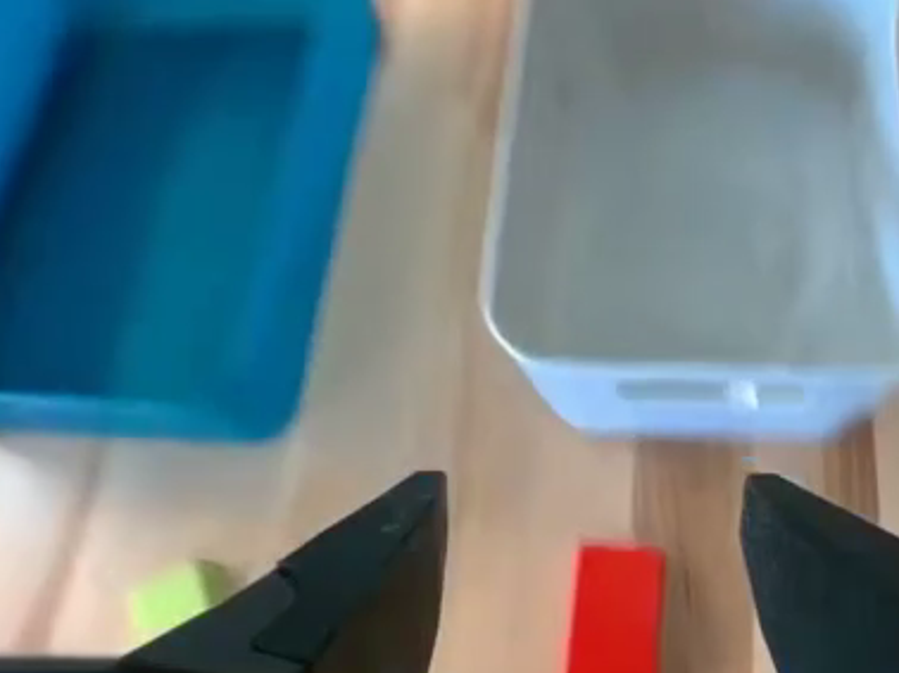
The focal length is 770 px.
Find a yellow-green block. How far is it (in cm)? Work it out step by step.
Location: (181, 598)
Edges: (130, 620), (224, 569)
Size in the image = sqrt((224 - 130)^2 + (620 - 569)^2) = 107 px
Real size: about 3.9 cm
Distance from the camera = focal length * real size / size in the image = 770 * 3.9 / 107 = 28.1 cm
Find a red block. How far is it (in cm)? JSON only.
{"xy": [614, 633], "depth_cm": 25.7}
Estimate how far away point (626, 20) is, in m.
0.333
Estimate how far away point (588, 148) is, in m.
0.347
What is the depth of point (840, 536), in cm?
8.3
